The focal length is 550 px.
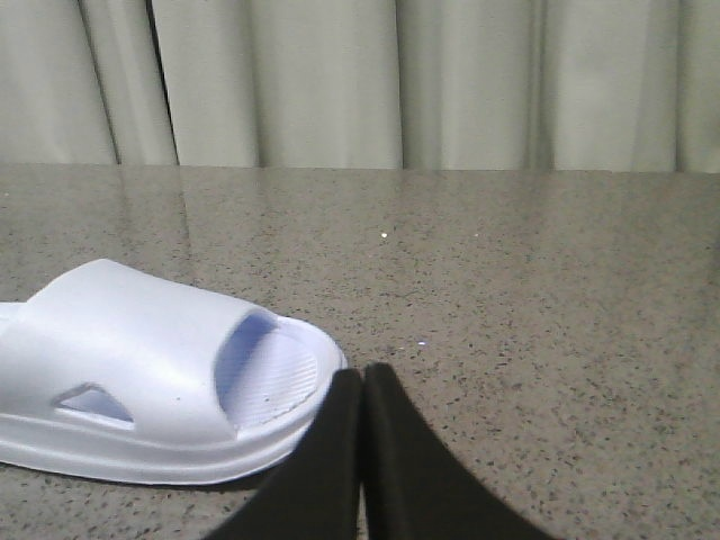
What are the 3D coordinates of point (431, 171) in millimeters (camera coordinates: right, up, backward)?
(76, 98, -620)

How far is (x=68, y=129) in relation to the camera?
652 millimetres

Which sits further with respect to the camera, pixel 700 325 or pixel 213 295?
pixel 700 325

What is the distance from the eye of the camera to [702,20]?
21.92 inches

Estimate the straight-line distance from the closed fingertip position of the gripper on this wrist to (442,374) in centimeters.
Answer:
16.0

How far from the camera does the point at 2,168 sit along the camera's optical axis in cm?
64.7

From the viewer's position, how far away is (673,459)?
21.8 cm

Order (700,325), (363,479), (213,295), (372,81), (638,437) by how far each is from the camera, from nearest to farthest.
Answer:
(363,479), (638,437), (213,295), (700,325), (372,81)

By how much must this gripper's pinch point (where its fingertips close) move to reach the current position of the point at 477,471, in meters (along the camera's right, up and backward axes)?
(0.043, -0.050, -0.096)

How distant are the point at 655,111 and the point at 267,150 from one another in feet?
1.410

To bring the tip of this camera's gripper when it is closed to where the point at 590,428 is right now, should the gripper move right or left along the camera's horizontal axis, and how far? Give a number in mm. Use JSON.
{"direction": "right", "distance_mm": 95}

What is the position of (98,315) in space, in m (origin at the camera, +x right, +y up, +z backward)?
(-0.104, -0.023, -0.218)

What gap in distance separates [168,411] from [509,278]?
0.241 m

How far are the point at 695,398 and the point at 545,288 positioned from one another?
0.380 ft

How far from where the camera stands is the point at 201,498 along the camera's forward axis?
204 millimetres

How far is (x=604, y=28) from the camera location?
0.563 m

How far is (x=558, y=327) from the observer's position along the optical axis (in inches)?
12.17

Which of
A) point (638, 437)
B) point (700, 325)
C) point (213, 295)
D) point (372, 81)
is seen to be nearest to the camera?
point (638, 437)

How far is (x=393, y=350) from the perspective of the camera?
0.952 feet

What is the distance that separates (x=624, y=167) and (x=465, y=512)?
2.039ft

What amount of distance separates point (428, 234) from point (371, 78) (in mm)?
237

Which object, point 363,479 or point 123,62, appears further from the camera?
point 123,62

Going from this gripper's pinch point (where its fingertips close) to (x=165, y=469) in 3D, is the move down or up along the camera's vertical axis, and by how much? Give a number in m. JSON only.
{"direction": "down", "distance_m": 0.046}

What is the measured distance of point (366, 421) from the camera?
0.090m

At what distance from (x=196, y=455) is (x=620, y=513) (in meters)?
0.152

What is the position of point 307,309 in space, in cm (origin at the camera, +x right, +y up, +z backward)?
(-3.4, -3.1, -33.1)
